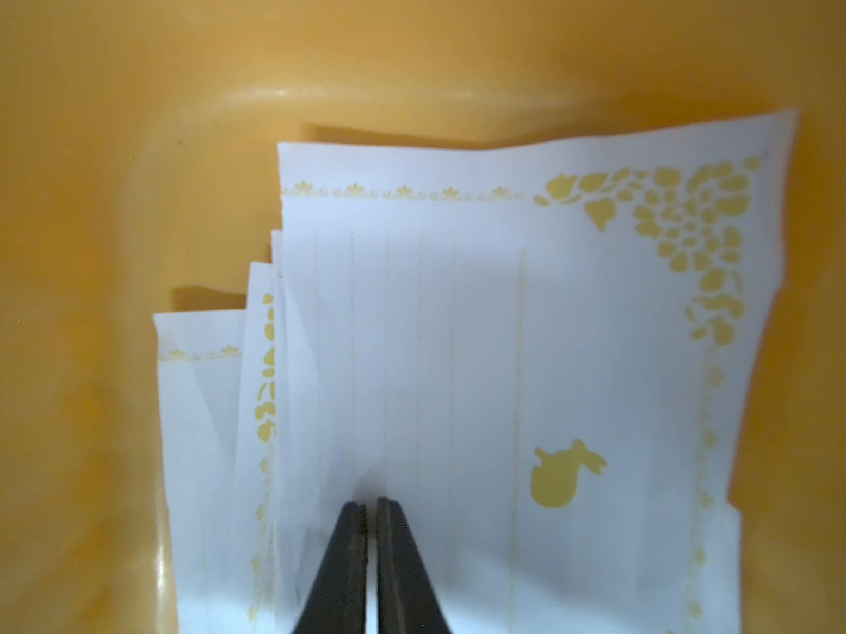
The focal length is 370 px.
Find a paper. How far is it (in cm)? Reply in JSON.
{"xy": [529, 297], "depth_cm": 9.0}
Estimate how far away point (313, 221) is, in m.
0.09
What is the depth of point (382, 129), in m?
0.09
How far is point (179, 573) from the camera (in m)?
0.10
